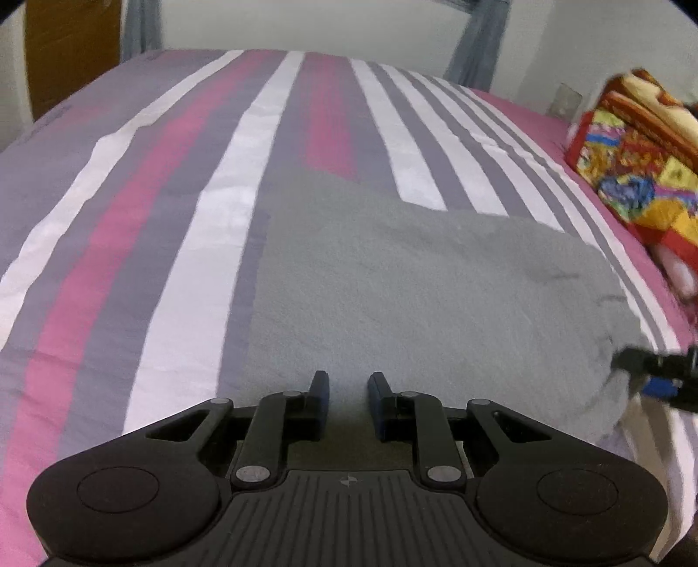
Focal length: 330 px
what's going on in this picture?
a black gripper is held over a grey cloth spread out on a bed with a striped sheet, and there's some colorful patterned fabric off to the right.
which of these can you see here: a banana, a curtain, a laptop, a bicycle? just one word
curtain
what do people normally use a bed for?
sleeping or resting
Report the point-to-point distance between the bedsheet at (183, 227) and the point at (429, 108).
approximately 0.618 m
